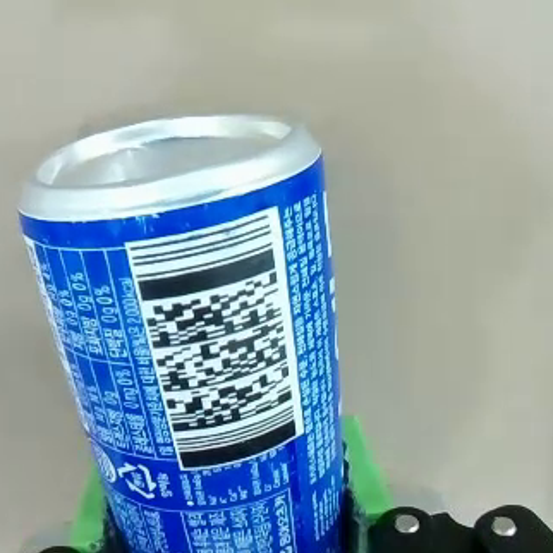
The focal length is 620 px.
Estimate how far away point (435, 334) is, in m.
0.177
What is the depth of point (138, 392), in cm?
10.4
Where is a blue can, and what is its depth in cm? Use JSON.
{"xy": [193, 402], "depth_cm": 10.3}
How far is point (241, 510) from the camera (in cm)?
11.0
